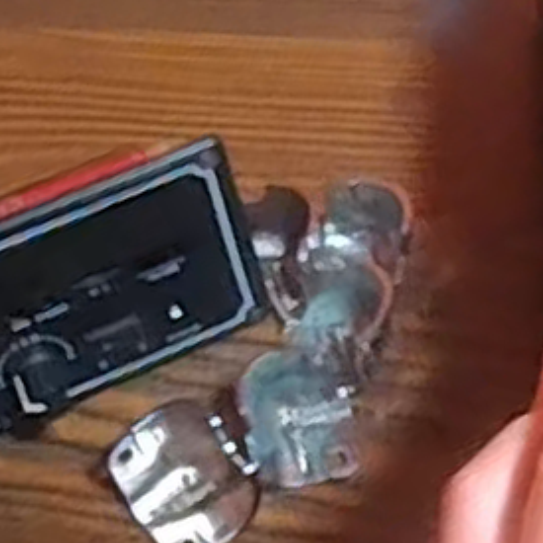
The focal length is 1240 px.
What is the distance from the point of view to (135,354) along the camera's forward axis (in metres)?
0.340

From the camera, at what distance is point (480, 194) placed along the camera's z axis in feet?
1.211

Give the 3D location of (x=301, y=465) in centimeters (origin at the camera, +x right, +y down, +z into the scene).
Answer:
(0.8, 5.0, 32.9)

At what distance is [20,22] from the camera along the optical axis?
43.1 cm

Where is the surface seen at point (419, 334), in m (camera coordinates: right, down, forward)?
(0.041, 0.017, 0.349)

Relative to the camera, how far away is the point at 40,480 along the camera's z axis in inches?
13.34

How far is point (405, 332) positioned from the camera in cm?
35.0

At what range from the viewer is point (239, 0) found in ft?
1.412

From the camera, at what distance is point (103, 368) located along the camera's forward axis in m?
0.337

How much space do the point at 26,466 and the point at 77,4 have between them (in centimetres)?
17.2

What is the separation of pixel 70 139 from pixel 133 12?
5.7 cm

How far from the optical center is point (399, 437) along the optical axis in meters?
0.334

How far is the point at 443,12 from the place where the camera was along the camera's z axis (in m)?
0.413

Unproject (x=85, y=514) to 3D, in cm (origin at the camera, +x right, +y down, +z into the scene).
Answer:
(-4.8, 6.2, 33.1)
